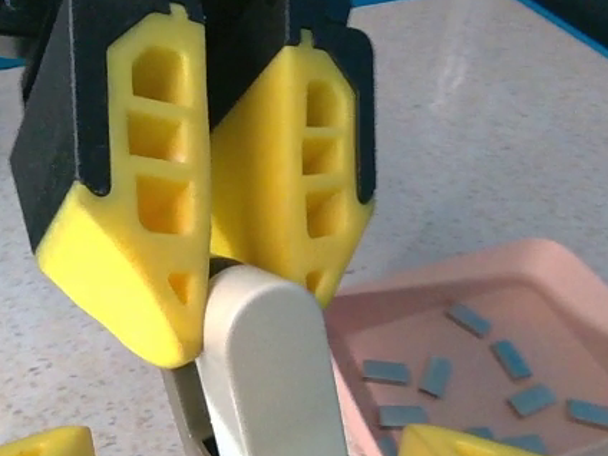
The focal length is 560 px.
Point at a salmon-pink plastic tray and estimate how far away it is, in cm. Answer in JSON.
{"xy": [587, 347], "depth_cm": 35.8}
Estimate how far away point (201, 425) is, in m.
0.120
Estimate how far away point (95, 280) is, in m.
0.105
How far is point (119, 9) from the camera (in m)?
0.098
